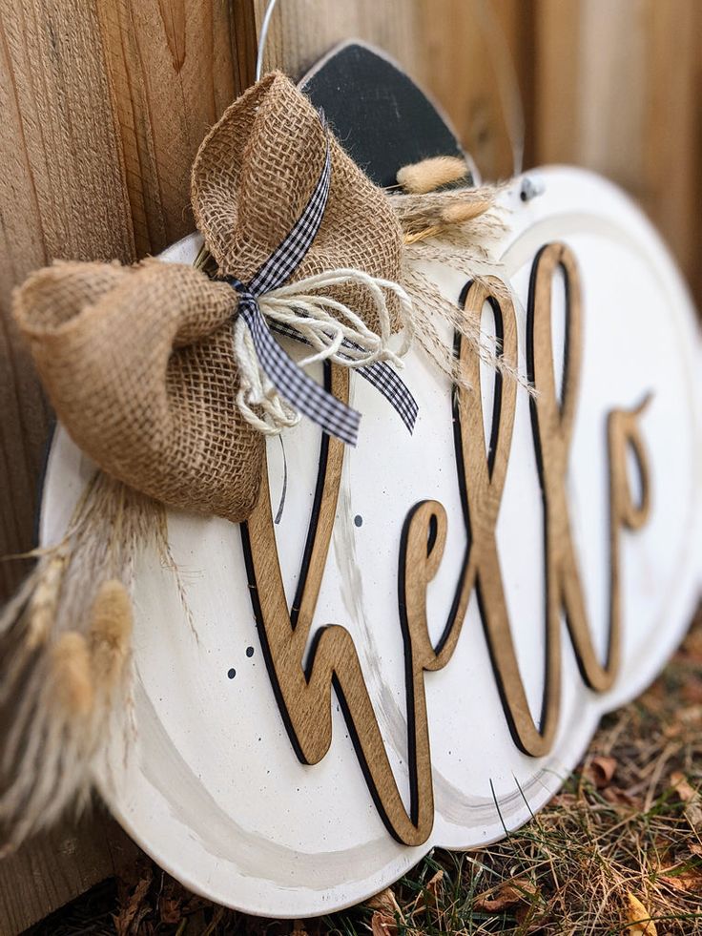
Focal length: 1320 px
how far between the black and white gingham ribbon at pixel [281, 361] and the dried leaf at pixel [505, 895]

~279 mm

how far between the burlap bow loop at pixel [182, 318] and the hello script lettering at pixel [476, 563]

~226 mm

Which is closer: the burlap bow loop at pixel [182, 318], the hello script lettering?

The burlap bow loop

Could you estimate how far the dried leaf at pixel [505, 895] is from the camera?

~621 mm

